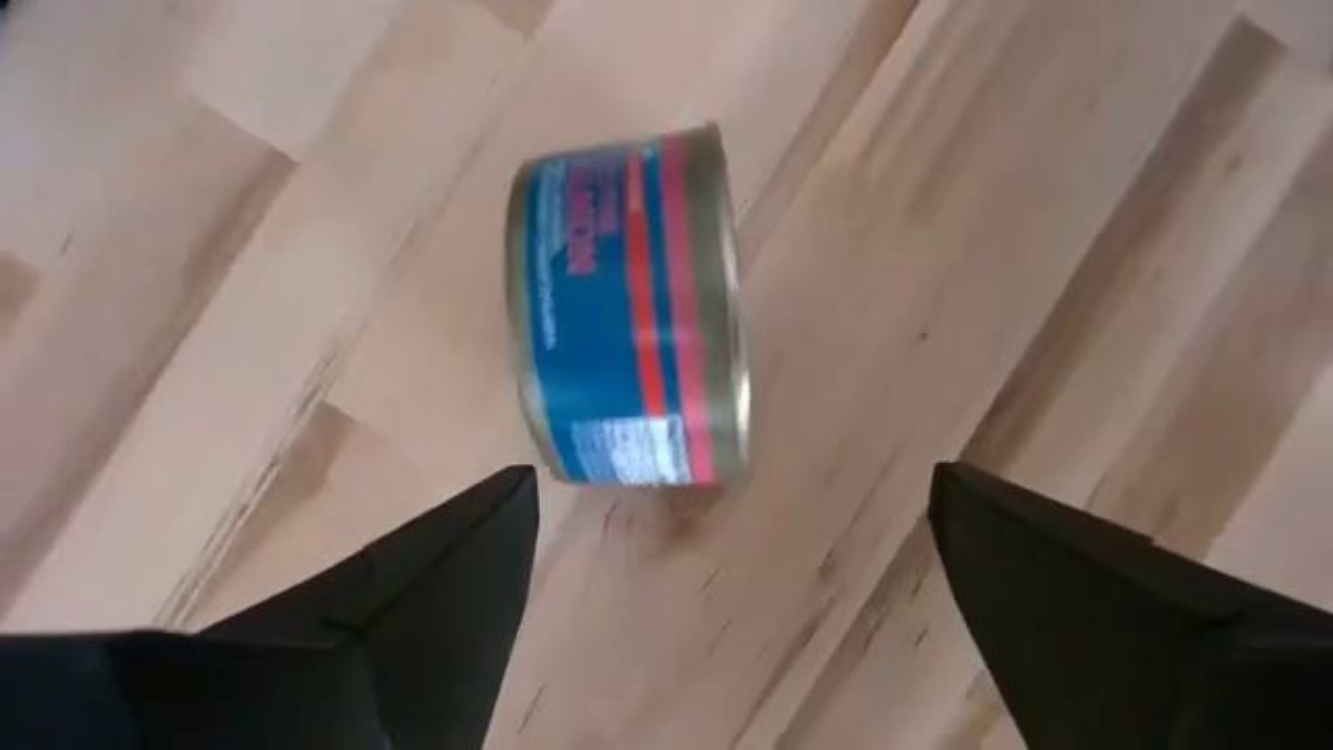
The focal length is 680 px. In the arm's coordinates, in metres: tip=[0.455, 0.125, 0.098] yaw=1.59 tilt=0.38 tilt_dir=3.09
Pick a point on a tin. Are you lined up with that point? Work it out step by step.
Tin: pixel (625, 309)
Where the gripper would land: (726, 468)
Gap right in the picture ~ -0.019 m
Gap up in the picture ~ 0.030 m
Picture right, in the arm's axes = (cos(yaw), sin(yaw)) = (cos(1.59), sin(1.59)) = (-0.019, 1.000)
Picture up, in the arm's axes = (-sin(yaw), cos(yaw)) = (-1.000, -0.019)
Move = gap right * picture right + gap up * picture up = -0.019 * (-0.019, 1.000) + 0.030 * (-1.000, -0.019) = (-0.030, -0.020) m
Goal = tip + move = (0.455, 0.125) + (-0.030, -0.020) = (0.425, 0.105) m
Distance to move = sqrt((-0.030)**2 + (-0.020)**2) = 0.036 m
Lined up (within 0.02 m)? 0.036 >= 0.02, so no
